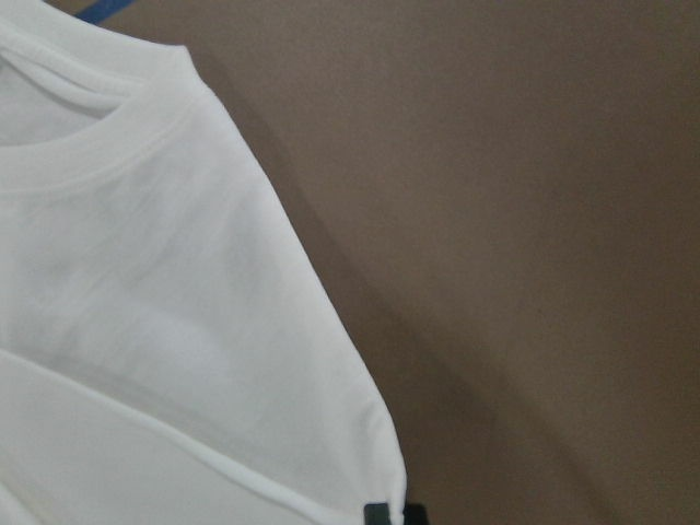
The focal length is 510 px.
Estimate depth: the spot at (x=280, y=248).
Roughly 197 mm
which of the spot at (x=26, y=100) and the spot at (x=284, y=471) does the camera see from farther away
The spot at (x=26, y=100)
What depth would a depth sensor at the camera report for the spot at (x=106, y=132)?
Roughly 209 mm
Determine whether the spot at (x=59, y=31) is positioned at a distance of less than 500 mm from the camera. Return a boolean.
True
